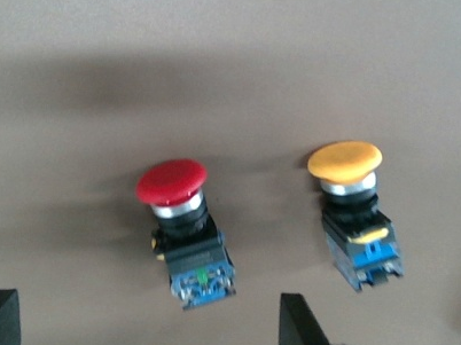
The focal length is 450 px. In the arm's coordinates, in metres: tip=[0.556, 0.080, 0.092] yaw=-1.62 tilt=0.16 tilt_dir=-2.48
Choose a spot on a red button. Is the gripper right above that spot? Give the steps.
Red button: pixel (182, 225)
Going straight down, the gripper lands at: (144, 206)
Offset right in the image ≈ 0.019 m
Offset up in the image ≈ -0.002 m
Image right, in the arm's axes = (cos(yaw), sin(yaw)) = (cos(-1.62), sin(-1.62)) = (-0.049, -0.999)
Image up, in the arm's axes = (-sin(yaw), cos(yaw)) = (0.999, -0.049)
Move = offset right × image right + offset up × image up = 0.019 × (-0.049, -0.999) + (-0.002) × (0.999, -0.049) = (-0.003, -0.019) m
Goal = tip + move = (0.556, 0.080) + (-0.003, -0.019) = (0.553, 0.061) m
Length of the move = √((-0.003)² + (-0.019)²) = 0.019 m
Lined up (within 0.02 m)? 0.019 < 0.02, so yes
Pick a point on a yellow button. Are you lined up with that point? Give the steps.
Yellow button: pixel (352, 213)
Going straight down, the gripper lands at: (144, 206)
Offset right in the image ≈ 0.114 m
Offset up in the image ≈ 0.000 m
Image right, in the arm's axes = (cos(yaw), sin(yaw)) = (cos(-1.62), sin(-1.62)) = (-0.049, -0.999)
Image up, in the arm's axes = (-sin(yaw), cos(yaw)) = (0.999, -0.049)
Move = offset right × image right + offset up × image up = 0.114 × (-0.049, -0.999) + 0.000 × (0.999, -0.049) = (-0.006, -0.114) m
Goal = tip + move = (0.556, 0.080) + (-0.006, -0.114) = (0.550, -0.034) m
Length of the move = √((-0.006)² + (-0.114)²) = 0.114 m
Lined up (within 0.02 m)? 0.114 ≥ 0.02, so no
